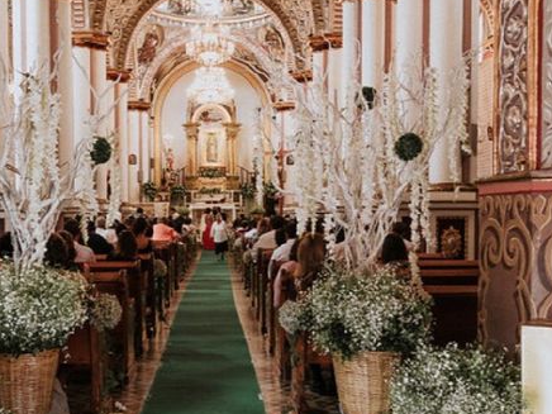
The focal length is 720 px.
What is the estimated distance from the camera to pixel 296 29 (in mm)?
22641

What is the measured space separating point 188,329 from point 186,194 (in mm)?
22852

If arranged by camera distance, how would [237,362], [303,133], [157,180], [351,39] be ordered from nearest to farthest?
1. [303,133]
2. [237,362]
3. [351,39]
4. [157,180]

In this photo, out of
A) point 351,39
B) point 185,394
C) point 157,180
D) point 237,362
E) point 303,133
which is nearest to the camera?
point 303,133

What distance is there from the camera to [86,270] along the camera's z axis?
5422 mm

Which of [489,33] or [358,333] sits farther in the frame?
[489,33]

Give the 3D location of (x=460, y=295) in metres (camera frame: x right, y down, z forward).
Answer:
(1.28, 0.62, 5.08)

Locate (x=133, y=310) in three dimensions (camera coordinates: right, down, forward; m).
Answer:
(-1.37, 1.00, 6.87)

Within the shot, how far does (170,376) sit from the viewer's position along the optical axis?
6.14 m

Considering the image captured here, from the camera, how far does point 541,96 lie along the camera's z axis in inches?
145

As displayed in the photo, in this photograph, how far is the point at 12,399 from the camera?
12.8 ft

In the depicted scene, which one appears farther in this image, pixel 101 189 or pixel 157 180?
pixel 157 180

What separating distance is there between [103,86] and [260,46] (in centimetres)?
1195

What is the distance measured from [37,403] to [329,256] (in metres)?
2.10

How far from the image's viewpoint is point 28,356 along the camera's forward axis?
3.95 m

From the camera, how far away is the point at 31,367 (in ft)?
13.0

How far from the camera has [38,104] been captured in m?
4.17

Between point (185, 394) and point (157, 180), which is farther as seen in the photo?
point (157, 180)

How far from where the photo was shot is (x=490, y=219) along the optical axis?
4124 mm

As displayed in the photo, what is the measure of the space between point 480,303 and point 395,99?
1.29 meters

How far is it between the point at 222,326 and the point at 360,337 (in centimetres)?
508

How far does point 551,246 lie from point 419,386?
3.12 feet

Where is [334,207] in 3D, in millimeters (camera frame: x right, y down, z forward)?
(360, 1, 4470)
